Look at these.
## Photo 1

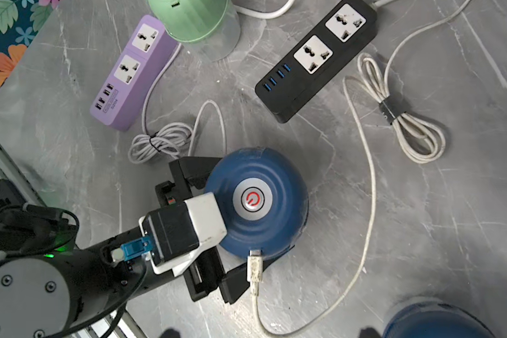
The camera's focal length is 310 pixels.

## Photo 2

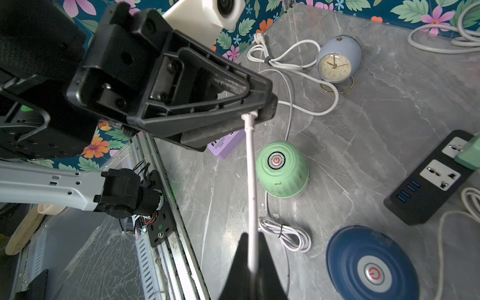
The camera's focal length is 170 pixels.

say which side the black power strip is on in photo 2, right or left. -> right
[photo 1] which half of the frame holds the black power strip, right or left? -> right
